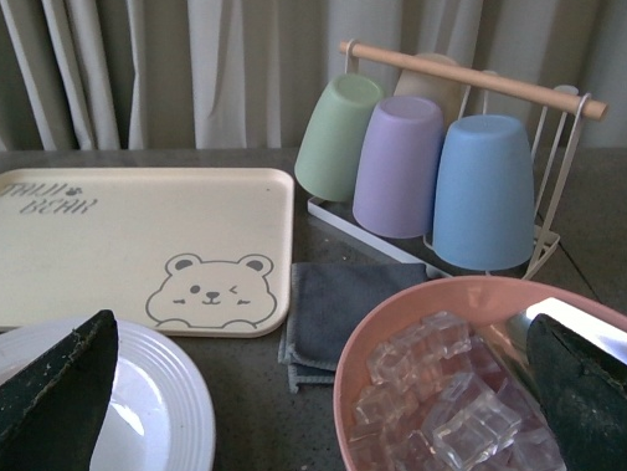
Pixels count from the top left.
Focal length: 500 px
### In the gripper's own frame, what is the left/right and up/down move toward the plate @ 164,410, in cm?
left: 8.4cm, down: 19.8cm

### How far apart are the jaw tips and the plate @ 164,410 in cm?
25.5cm

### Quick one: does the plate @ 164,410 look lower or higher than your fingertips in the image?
lower

